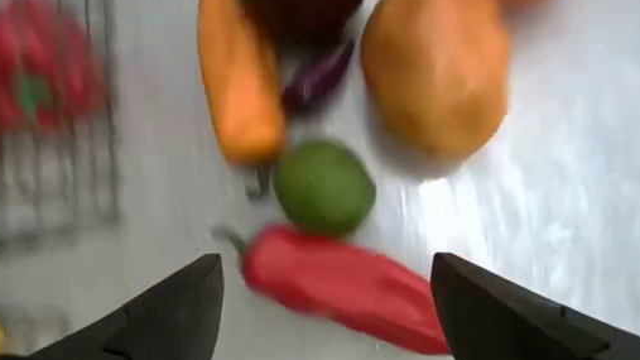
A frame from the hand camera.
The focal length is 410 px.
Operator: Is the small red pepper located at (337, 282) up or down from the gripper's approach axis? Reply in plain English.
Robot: You'd move down.
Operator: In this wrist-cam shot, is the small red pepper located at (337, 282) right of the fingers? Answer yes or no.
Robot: Yes.
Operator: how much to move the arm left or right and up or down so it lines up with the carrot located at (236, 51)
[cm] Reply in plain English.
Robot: 4.1 cm left and 5.6 cm up, roughly.
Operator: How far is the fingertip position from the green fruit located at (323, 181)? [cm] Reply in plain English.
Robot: I estimate 9.5 cm.
